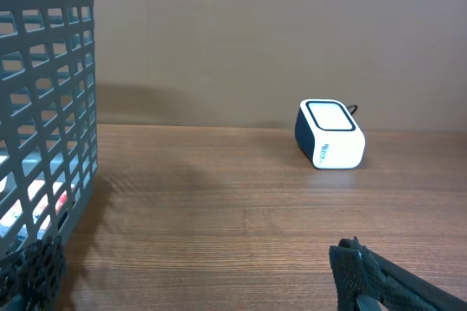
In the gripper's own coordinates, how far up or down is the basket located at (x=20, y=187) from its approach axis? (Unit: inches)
down 1.3
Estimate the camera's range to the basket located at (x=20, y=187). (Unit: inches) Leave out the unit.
7.7
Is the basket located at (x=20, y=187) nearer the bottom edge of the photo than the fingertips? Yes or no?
No
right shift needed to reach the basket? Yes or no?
No
